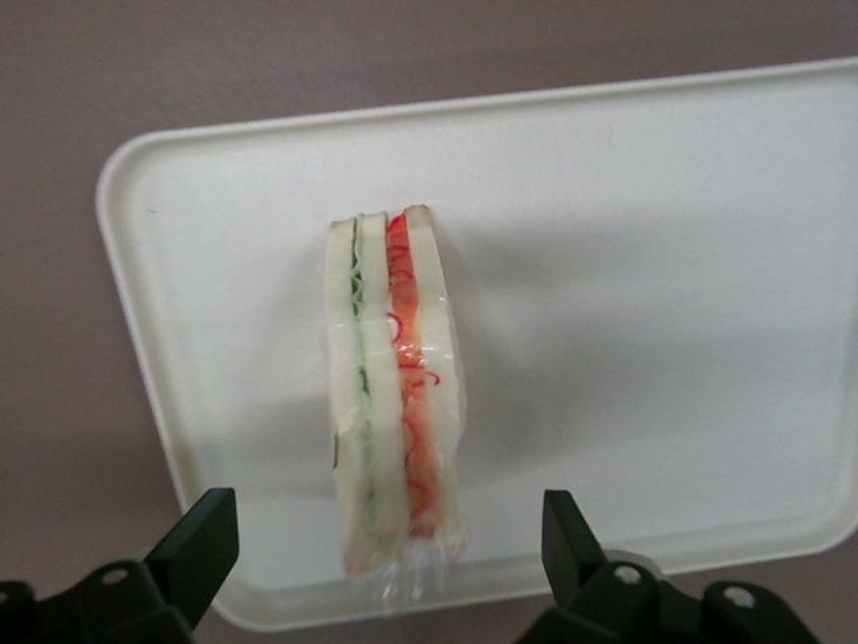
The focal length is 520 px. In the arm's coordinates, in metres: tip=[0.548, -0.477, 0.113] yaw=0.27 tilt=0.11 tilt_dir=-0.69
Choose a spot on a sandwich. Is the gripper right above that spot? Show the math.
Sandwich: at (396, 389)
Spot straight below the gripper: (394, 474)
Gap right in the picture: about 0.002 m
Gap up in the picture: about 0.024 m
Picture right, in the arm's axes = (cos(yaw), sin(yaw)) = (cos(0.27), sin(0.27)) = (0.964, 0.267)
Picture up, in the arm's axes = (-sin(yaw), cos(yaw)) = (-0.267, 0.964)
Move = gap right * picture right + gap up * picture up = 0.002 * (0.964, 0.267) + 0.024 * (-0.267, 0.964) = (-0.004, 0.024) m
Goal = tip + move = (0.548, -0.477) + (-0.004, 0.024) = (0.544, -0.453) m
Length of the move = sqrt((-0.004)^2 + 0.024^2) = 0.024 m
Lined up (within 0.02 m)? 0.024 >= 0.02, so no
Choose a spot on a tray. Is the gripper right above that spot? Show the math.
Tray: at (644, 269)
Spot straight below the gripper: (394, 474)
Gap right in the picture: about 0.127 m
Gap up in the picture: about 0.054 m
Picture right, in the arm's axes = (cos(yaw), sin(yaw)) = (cos(0.27), sin(0.27)) = (0.964, 0.267)
Picture up, in the arm's axes = (-sin(yaw), cos(yaw)) = (-0.267, 0.964)
Move = gap right * picture right + gap up * picture up = 0.127 * (0.964, 0.267) + 0.054 * (-0.267, 0.964) = (0.108, 0.086) m
Goal = tip + move = (0.548, -0.477) + (0.108, 0.086) = (0.656, -0.391) m
Length of the move = sqrt(0.108^2 + 0.086^2) = 0.138 m
Lined up (within 0.02 m)? 0.138 >= 0.02, so no
